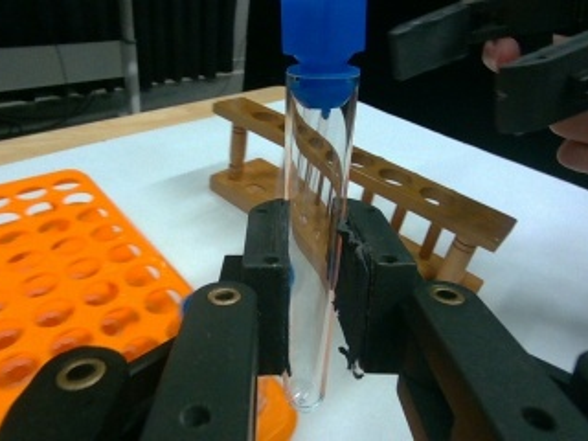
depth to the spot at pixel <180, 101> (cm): 226.1
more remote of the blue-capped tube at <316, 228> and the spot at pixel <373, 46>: spot at pixel <373, 46>
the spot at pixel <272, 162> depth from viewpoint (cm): 44.4
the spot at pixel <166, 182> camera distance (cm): 37.9
